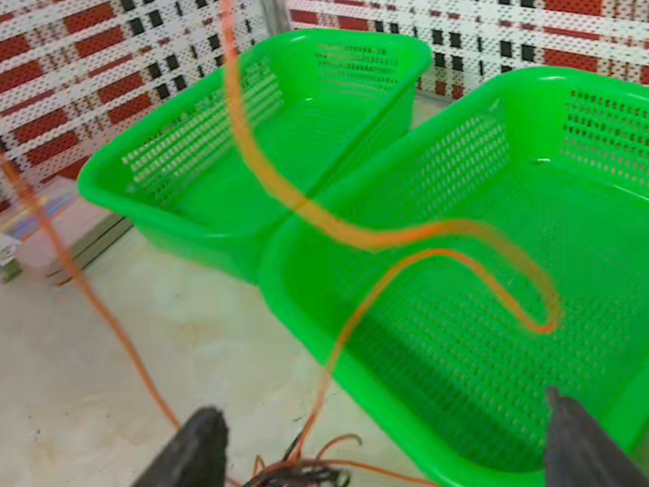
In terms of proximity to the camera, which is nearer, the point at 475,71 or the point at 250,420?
the point at 250,420

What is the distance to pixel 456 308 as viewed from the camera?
1.419 feet

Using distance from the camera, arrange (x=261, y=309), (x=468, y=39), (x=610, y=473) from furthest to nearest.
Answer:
(x=468, y=39), (x=261, y=309), (x=610, y=473)

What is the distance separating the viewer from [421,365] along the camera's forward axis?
1.325 ft

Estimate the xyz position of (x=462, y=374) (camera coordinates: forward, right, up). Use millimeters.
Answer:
(390, 106, -90)

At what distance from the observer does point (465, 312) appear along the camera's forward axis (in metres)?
0.427

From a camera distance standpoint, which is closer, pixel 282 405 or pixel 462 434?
pixel 462 434

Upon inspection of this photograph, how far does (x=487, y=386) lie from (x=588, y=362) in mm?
76

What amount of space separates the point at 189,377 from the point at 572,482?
0.406 m

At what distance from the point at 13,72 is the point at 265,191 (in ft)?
1.223

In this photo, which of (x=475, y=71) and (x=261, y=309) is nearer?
(x=261, y=309)

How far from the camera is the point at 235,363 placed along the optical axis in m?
0.454

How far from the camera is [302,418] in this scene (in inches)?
15.91

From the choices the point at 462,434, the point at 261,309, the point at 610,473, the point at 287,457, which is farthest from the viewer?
the point at 261,309

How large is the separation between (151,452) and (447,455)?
0.250 metres

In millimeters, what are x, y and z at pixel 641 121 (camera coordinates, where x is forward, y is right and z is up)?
(433, 296, 105)

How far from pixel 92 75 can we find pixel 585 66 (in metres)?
0.673

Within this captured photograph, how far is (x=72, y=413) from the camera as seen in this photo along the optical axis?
0.460 meters

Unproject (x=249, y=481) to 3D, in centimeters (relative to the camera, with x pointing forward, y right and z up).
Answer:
(37.3, -4.6, -14.4)

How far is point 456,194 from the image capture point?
0.497 metres

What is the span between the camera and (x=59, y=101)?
2.410 ft

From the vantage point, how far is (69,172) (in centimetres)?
78.6

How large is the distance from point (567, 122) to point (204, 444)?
0.508 m
